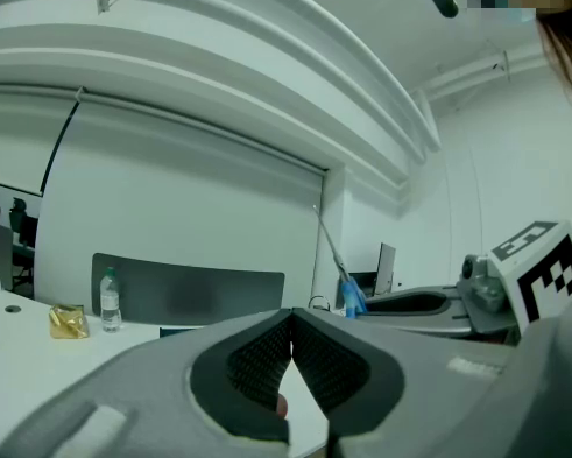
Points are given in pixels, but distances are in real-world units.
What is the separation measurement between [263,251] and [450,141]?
94.82 inches

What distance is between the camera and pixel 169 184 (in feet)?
2.740

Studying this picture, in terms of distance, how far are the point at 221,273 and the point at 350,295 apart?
0.653 m

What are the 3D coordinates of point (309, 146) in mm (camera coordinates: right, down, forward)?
(154, -562, 1112)

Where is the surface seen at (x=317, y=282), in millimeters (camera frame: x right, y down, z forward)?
(233, 404, 1274)

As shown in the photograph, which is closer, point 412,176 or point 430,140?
point 430,140

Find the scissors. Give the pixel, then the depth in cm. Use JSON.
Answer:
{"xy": [350, 290], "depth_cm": 15.5}

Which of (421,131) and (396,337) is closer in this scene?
(396,337)

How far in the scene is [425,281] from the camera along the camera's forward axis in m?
1.512

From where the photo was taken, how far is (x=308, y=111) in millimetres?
1045

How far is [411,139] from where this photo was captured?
152.6cm

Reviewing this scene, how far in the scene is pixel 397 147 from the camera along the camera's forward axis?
165.4 cm

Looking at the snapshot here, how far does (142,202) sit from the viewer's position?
763 mm

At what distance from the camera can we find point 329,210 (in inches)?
51.74

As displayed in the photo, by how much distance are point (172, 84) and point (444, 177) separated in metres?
2.503

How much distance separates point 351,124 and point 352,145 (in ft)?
0.630

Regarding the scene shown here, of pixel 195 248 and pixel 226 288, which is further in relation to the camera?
pixel 195 248

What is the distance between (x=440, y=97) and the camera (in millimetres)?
1317
